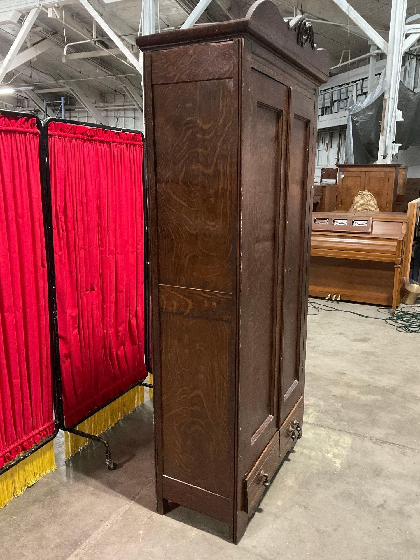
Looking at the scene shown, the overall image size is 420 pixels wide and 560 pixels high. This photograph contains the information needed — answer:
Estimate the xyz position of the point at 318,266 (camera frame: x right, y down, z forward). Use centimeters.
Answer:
(142, -18, 569)

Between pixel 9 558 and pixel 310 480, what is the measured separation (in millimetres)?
1420

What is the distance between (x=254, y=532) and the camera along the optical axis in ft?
6.21

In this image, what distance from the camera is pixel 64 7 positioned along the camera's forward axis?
7.23 m

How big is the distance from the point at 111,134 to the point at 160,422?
60.7 inches

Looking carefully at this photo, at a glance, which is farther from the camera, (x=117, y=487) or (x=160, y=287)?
(x=117, y=487)

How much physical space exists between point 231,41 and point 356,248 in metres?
4.20

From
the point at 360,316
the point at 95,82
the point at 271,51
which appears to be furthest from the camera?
the point at 95,82

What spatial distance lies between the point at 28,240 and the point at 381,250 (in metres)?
4.19

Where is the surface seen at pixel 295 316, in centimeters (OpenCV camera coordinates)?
(46, 20, 235)

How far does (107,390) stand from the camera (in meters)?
2.61

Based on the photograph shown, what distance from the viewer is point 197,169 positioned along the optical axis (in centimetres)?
158

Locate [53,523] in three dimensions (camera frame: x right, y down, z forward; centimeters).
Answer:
(-69, 107, 191)

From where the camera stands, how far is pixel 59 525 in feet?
6.24

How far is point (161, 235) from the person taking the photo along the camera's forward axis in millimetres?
1711

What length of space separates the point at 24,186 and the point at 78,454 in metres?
1.48

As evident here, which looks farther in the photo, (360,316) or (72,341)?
(360,316)

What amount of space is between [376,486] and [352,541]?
0.44 metres

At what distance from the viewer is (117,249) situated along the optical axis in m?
2.54

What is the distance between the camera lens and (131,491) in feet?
6.98

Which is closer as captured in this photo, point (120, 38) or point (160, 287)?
point (160, 287)

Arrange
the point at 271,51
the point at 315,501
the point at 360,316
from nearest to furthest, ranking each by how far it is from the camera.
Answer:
the point at 271,51, the point at 315,501, the point at 360,316

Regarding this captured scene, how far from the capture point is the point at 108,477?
223 centimetres
